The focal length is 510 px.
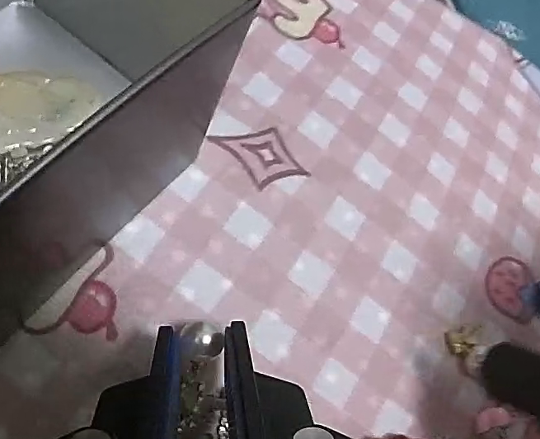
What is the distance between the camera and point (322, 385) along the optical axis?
0.145 m

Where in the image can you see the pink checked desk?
(373, 203)

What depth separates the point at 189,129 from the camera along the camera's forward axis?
5.03 inches

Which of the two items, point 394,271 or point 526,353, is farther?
point 394,271

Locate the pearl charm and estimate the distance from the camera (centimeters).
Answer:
(204, 401), 12.6 centimeters

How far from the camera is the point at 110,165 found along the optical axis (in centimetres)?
9.6

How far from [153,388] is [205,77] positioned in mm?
66

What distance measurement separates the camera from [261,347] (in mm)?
143

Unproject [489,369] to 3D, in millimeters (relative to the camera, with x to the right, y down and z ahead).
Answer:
(63, 42, 131)

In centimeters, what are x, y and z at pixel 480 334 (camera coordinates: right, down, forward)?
(7.7, 4.1, 17.1)

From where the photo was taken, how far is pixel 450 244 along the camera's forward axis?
18.2 cm

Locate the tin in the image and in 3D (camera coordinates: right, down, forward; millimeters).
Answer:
(125,137), at (-27, -16, 93)

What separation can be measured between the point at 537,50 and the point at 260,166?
2.902 ft

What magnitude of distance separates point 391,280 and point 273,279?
42mm

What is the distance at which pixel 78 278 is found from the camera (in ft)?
0.434

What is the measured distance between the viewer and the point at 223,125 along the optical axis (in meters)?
0.168

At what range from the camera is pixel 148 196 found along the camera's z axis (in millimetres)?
142

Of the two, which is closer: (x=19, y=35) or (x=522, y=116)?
(x=19, y=35)

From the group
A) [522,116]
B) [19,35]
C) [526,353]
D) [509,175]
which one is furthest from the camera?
[522,116]

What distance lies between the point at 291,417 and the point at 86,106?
0.350ft
